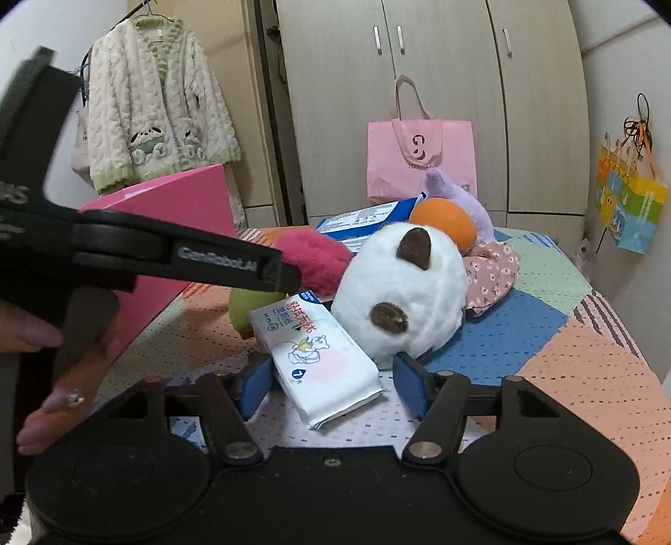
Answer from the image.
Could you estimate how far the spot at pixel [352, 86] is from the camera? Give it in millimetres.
844 millimetres
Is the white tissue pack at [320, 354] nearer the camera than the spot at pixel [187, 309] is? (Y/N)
Y
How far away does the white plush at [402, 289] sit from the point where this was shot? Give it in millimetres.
144 millimetres
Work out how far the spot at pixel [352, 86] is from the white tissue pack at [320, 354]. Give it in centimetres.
97.7 centimetres
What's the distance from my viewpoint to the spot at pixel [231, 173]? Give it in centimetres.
114.1 centimetres
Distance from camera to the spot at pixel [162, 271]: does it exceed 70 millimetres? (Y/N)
Y
